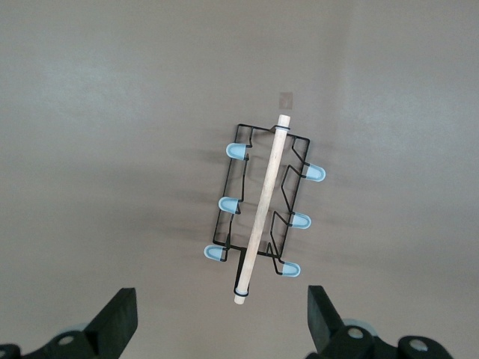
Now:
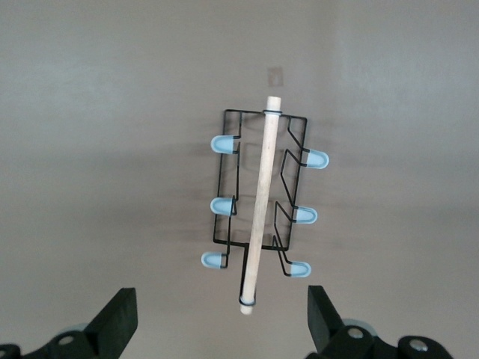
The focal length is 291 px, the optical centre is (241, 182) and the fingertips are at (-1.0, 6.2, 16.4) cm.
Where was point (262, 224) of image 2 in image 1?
[262, 223]
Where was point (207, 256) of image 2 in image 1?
[210, 249]
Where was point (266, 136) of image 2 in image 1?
[274, 147]
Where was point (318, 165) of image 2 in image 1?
[316, 178]
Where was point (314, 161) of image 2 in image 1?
[313, 174]
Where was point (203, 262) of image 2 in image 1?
[206, 253]
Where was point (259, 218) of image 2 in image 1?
[260, 217]
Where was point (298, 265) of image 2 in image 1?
[289, 266]
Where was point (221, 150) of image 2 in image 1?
[234, 156]
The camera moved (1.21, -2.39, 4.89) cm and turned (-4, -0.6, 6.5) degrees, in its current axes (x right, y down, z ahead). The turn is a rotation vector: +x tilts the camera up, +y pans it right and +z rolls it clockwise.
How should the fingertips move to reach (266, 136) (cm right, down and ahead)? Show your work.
In image 1: (274, 147)
Lens distortion: small
Corrected for the turn = (274, 147) rotated by (4, 0.6, -6.5) degrees = (272, 122)
Parallax in y = 122 − 136 = -14 px
Pixels from centre = 122 − 182 = -60 px
Depth = (focal length × move down − pixels from centre × move ahead) ÷ parallax = (291 × (-2.39) − (-60) × 4.89) ÷ (-14) = (-695.49 − (-293.4)) ÷ (-14) = -402.09 ÷ (-14) = 28.7 cm
Right of the camera = (x − centre x) × depth ÷ focal length = (266 − 241) × 28.7 ÷ 291 = 2.5 cm
Down from the camera = (y − centre y) × depth ÷ focal length = (136 − 182) × 28.7 ÷ 291 = -4.5 cm
Offset = (right, down, depth) − fingertips = (2.5, -4.5, 28.7) − (-1.0, 6.2, 16.4) = (3.5, -10.7, 12.3) cm
Is that point where the fingertips would close? no
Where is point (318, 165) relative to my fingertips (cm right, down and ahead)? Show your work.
In image 1: (316, 178)
Lens distortion: small
Corrected for the turn = (316, 178) rotated by (4, 0.6, -6.5) degrees = (317, 149)
Parallax in y = 149 − 165 = -16 px
Pixels from centre = 149 − 182 = -33 px
Depth = (focal length × move down − pixels from centre × move ahead) ÷ parallax = (291 × (-2.39) − (-33) × 4.89) ÷ (-16) = (-695.49 − (-161.37)) ÷ (-16) = -534.12 ÷ (-16) = 33.4 cm
Right of the camera = (x − centre x) × depth ÷ focal length = (318 − 241) × 33.4 ÷ 291 = 8.8 cm
Down from the camera = (y − centre y) × depth ÷ focal length = (165 − 182) × 33.4 ÷ 291 = -2.0 cm
Offset = (right, down, depth) − fingertips = (8.8, -2.0, 33.4) − (-1.0, 6.2, 16.4) = (9.8, -8.2, 17.0) cm
Is that point where the fingertips would close? no
